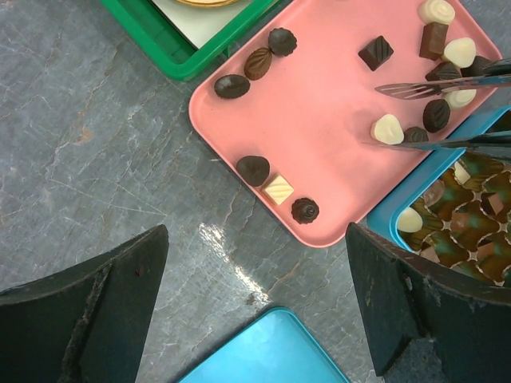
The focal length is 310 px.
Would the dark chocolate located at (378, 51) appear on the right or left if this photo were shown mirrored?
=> left
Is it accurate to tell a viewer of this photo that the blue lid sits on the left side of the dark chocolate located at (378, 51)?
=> yes
